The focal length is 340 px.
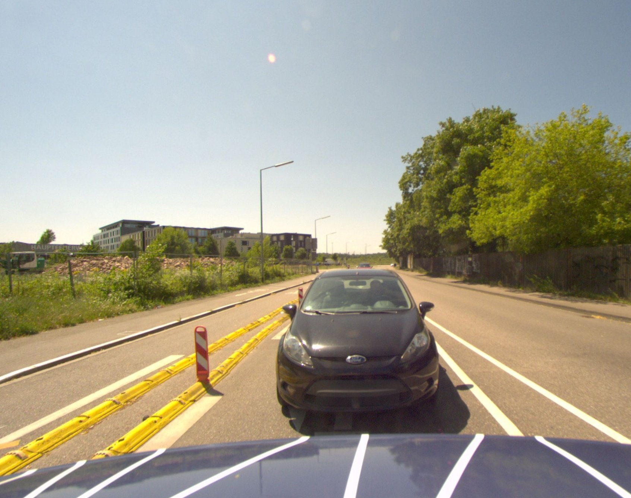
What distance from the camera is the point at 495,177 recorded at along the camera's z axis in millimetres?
20431

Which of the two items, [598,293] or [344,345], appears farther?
[598,293]

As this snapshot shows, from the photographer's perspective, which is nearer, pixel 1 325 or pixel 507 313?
pixel 1 325

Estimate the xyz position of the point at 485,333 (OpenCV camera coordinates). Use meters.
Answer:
(4.00, 1.97, 7.31)

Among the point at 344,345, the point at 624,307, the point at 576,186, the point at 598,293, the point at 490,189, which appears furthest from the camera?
the point at 490,189

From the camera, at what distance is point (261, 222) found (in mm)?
25454

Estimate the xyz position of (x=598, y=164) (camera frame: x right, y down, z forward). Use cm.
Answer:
(1152, -347, 1237)

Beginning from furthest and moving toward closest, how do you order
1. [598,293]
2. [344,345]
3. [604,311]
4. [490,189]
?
1. [490,189]
2. [598,293]
3. [604,311]
4. [344,345]

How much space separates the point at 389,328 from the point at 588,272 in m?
13.4

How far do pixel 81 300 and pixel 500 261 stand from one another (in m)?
20.9

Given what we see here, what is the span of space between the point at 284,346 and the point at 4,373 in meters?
5.33

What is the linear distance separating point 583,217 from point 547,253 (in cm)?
292

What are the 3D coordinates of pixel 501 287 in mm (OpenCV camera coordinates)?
(10878, 2240, 18196)

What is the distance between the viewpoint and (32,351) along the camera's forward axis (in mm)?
7464

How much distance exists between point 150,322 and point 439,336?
8.18m

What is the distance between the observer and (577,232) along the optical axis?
13.2 m

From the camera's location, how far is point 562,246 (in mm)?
14072

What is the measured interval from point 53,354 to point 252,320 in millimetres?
4649

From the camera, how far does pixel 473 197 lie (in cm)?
2284

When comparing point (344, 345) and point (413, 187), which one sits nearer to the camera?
point (344, 345)

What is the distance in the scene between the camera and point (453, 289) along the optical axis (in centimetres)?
1977

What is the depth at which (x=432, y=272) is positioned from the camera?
33676 millimetres

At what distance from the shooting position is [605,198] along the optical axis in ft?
40.0
